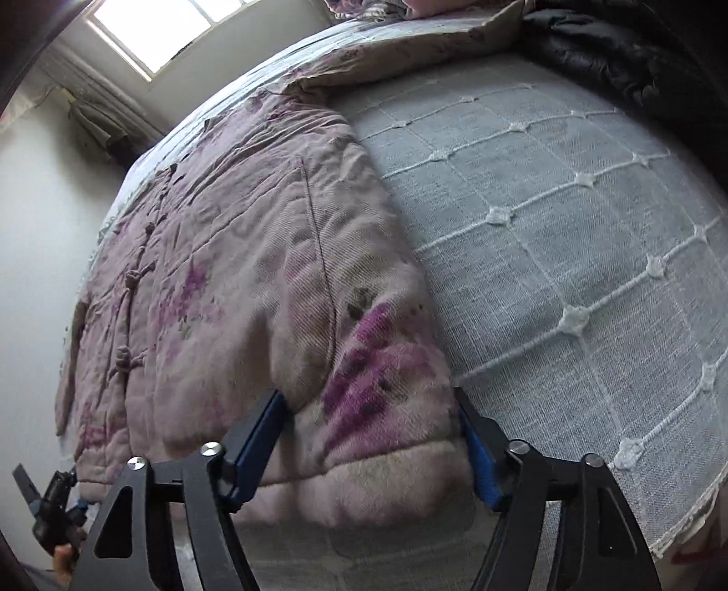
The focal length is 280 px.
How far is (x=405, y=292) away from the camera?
10.9 cm

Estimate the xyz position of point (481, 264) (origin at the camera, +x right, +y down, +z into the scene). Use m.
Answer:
(0.058, -0.027, 0.130)

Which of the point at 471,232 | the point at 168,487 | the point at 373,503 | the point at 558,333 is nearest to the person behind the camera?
the point at 168,487

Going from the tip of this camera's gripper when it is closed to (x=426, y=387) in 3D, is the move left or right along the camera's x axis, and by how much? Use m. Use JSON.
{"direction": "right", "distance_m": 0.020}

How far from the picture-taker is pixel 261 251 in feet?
0.499

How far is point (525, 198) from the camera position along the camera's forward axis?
0.438 ft

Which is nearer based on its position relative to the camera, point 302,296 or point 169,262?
point 302,296

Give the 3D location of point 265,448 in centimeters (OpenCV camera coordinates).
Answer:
(-3.6, 4.7, 8.9)

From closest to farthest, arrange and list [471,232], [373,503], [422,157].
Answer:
[373,503], [471,232], [422,157]

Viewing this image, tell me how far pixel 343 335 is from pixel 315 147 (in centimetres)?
15.4

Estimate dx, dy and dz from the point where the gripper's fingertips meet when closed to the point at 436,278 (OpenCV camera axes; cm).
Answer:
(3.4, -5.6, 0.7)

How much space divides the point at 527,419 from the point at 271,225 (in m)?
0.169

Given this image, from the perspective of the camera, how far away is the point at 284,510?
102 mm

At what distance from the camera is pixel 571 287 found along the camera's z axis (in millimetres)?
108

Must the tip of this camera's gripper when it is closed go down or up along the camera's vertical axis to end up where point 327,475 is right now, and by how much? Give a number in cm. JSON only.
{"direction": "down", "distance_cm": 2.2}

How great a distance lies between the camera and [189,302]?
17.3 cm

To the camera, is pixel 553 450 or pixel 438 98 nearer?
pixel 553 450

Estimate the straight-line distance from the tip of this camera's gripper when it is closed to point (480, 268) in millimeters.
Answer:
83

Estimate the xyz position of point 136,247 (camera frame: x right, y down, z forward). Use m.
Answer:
(-0.331, -0.103, 0.293)

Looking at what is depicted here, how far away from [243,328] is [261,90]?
399 mm

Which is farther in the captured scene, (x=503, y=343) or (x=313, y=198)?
(x=313, y=198)

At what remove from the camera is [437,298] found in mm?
132

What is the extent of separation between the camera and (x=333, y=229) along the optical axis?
0.131 meters

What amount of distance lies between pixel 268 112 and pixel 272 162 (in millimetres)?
143

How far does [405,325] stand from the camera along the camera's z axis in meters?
0.104

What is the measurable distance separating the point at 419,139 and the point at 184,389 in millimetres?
246

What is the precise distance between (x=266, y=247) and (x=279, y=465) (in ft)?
0.380
